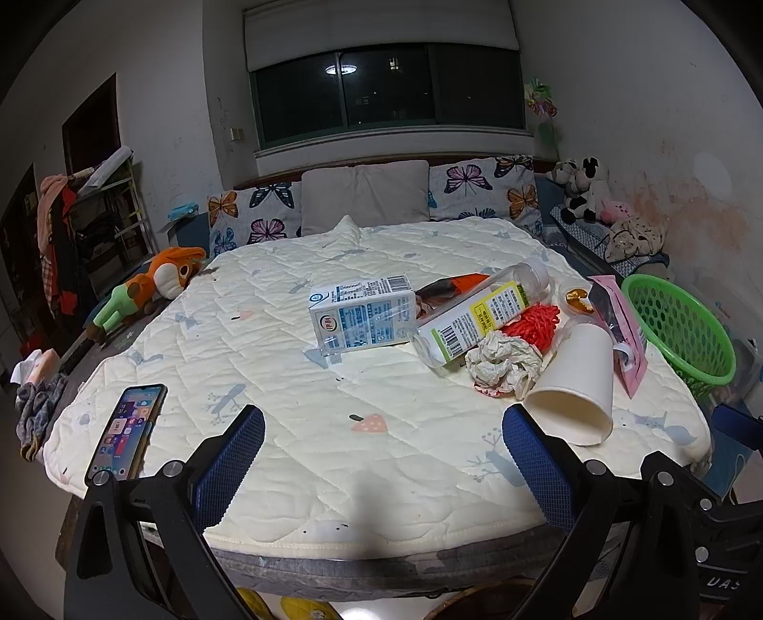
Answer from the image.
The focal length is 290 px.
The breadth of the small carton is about 72 mm.
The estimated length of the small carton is 105 mm.
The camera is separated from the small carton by 293 mm.
